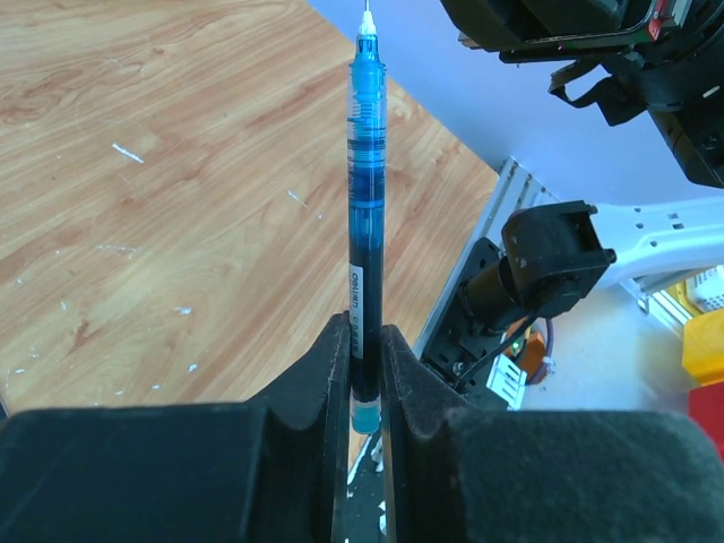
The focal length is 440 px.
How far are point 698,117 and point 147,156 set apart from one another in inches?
15.00

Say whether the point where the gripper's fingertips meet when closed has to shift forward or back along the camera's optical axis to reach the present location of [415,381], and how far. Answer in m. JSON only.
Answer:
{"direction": "back", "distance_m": 0.057}

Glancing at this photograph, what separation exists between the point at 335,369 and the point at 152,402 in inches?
9.24

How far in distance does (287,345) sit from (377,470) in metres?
0.118

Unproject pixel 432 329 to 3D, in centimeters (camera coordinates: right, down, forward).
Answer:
(6.3, 5.3, 43.5)

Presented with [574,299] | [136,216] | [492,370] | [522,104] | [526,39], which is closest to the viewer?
[526,39]

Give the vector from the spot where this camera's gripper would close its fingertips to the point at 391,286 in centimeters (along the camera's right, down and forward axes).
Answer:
(2.3, -0.8, 28.5)

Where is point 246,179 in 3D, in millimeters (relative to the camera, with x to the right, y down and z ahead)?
(-113, -89, 406)

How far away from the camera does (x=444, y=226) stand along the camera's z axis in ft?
1.704

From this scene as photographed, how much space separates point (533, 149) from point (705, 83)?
0.483 metres

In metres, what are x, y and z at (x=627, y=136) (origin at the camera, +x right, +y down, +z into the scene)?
(0.353, -0.190, 0.597)

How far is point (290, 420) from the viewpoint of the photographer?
6.9 cm

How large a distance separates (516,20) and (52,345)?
0.992ft

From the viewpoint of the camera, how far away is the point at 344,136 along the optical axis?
1.655 feet

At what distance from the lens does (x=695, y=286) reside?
915 millimetres

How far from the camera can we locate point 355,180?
0.362 ft

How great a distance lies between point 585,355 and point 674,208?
0.755 ft

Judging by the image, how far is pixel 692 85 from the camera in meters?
0.200

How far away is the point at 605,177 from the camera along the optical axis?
2.112ft

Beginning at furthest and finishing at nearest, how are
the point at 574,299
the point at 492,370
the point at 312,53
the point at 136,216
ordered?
the point at 312,53
the point at 492,370
the point at 574,299
the point at 136,216

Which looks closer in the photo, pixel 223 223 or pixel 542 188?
pixel 223 223

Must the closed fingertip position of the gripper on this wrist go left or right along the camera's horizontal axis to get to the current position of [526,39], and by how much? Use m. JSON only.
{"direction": "right", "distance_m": 0.053}

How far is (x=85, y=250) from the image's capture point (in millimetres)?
306

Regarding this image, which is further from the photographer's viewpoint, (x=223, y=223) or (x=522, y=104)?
(x=522, y=104)

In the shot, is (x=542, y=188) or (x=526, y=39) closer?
(x=526, y=39)

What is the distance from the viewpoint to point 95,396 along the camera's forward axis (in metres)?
0.269

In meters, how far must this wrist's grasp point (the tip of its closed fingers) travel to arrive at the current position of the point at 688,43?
0.173
